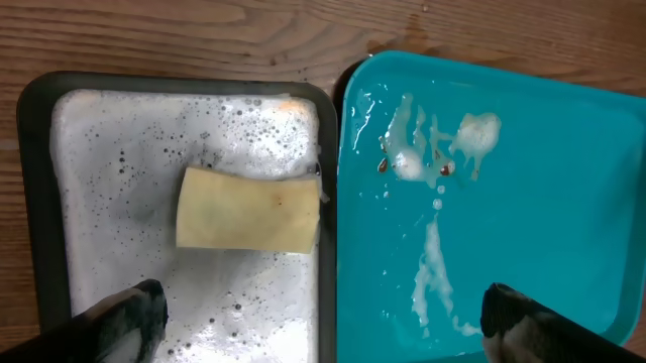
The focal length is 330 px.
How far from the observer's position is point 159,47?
23.0cm

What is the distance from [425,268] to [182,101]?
255 mm

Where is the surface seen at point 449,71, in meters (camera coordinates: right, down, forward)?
(0.111, -0.098, 0.288)

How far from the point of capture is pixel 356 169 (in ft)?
0.920

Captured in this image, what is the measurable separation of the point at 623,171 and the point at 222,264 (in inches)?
18.08

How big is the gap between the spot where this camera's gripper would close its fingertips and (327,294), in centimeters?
18.0

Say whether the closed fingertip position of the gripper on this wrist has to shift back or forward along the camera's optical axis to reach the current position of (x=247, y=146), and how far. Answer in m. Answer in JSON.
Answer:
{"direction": "forward", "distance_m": 0.147}

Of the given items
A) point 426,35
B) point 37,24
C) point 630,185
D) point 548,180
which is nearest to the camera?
point 37,24

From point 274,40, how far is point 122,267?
7.83 inches

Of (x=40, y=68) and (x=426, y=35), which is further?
(x=426, y=35)

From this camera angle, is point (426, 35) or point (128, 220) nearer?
point (128, 220)

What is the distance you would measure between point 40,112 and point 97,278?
11.2 cm

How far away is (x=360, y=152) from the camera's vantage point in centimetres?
28.0

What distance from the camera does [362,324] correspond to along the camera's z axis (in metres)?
0.299

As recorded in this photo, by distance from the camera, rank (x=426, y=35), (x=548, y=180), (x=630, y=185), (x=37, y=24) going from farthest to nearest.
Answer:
1. (x=630, y=185)
2. (x=548, y=180)
3. (x=426, y=35)
4. (x=37, y=24)

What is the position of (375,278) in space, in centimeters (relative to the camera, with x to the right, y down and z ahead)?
(4.7, 8.8, 29.8)

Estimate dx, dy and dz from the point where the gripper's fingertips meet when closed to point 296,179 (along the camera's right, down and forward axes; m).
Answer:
(-0.020, -0.036, 0.149)

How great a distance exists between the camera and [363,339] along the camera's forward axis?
0.302 metres

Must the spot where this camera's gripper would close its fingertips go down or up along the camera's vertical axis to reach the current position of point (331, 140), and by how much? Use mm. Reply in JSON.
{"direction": "up", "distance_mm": 65}

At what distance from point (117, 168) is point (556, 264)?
0.440m

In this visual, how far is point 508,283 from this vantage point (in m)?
0.347

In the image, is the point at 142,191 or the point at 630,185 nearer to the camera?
the point at 142,191

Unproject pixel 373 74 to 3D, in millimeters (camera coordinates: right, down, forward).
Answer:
(41, -90, 271)

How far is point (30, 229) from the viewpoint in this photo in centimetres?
18.3

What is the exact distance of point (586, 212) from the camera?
373 mm

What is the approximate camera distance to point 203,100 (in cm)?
22.9

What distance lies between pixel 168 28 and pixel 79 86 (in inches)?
2.79
